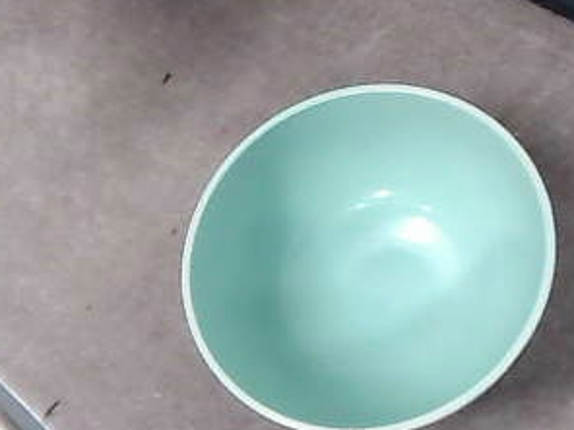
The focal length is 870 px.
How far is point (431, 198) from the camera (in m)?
0.322
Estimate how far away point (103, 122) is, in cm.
40.6
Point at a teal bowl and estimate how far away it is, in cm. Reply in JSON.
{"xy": [369, 264], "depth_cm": 33.3}
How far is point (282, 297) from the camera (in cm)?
33.3
